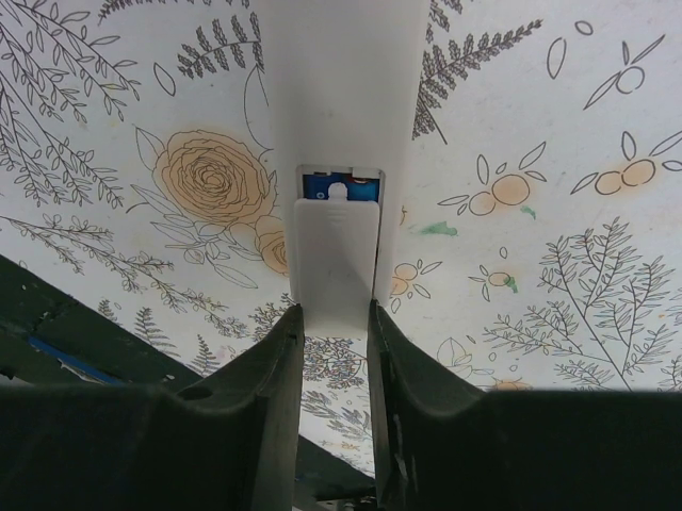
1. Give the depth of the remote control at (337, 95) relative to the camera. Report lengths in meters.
Depth: 0.094 m.
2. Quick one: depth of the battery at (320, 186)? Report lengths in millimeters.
Looks like 114 mm.
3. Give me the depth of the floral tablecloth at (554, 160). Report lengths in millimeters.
Roughly 125 mm.
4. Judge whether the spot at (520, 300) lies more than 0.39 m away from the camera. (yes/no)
no
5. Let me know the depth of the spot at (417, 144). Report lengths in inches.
The spot at (417, 144) sits about 5.0 in away.
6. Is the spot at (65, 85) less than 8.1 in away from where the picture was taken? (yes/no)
yes
